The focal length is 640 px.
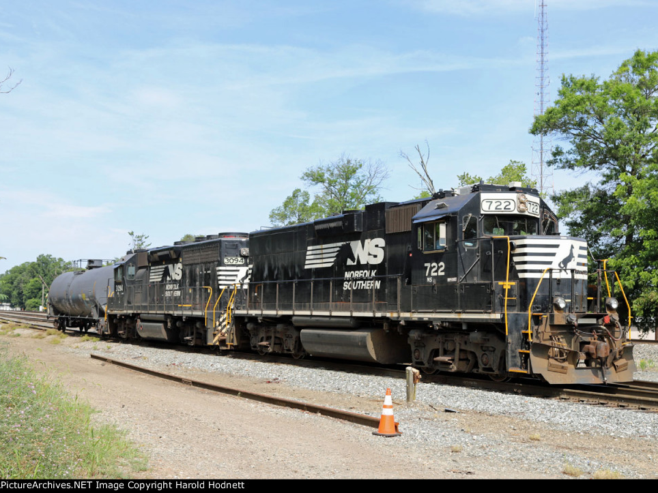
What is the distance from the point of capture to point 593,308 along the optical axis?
13326mm

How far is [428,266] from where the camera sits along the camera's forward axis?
1380 centimetres

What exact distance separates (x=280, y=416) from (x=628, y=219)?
17.1m

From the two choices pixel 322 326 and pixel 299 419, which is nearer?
pixel 299 419

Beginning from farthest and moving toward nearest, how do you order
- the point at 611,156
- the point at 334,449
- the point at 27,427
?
the point at 611,156 → the point at 334,449 → the point at 27,427

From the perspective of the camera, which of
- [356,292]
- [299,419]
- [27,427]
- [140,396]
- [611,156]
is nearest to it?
[27,427]

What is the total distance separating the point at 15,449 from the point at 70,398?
4.25 m

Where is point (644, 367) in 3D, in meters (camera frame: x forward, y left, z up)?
(16.79, -8.34, -3.22)

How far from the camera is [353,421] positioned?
9.61m

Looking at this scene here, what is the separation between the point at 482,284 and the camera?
41.1 ft

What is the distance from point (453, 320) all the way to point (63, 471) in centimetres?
863

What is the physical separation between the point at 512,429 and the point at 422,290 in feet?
16.8

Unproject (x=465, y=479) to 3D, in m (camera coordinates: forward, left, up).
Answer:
(6.30, -1.36, -2.31)

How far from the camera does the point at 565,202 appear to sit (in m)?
24.0

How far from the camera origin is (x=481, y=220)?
13.0m

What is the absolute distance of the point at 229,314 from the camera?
20946 mm

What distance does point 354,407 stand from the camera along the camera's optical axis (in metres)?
11.1

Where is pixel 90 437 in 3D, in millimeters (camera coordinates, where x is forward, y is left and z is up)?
(7404, 2756, -2209)

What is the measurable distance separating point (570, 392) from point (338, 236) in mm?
7600

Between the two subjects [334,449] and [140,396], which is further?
[140,396]

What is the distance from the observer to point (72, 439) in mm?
6767

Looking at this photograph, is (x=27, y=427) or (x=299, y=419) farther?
(x=299, y=419)

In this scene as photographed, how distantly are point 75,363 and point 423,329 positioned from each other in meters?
11.0
